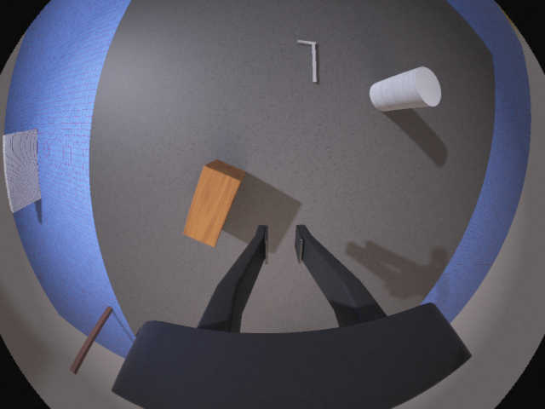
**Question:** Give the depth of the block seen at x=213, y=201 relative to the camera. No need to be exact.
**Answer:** 0.17m.

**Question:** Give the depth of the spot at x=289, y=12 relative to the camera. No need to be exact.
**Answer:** 0.15m.

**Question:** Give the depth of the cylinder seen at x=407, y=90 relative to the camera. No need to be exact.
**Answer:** 0.12m.

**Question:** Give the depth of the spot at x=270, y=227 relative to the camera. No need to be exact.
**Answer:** 0.24m.

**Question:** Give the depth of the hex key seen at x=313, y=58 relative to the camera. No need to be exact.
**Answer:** 0.17m.

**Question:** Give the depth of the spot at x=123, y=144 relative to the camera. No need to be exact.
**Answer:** 0.19m.

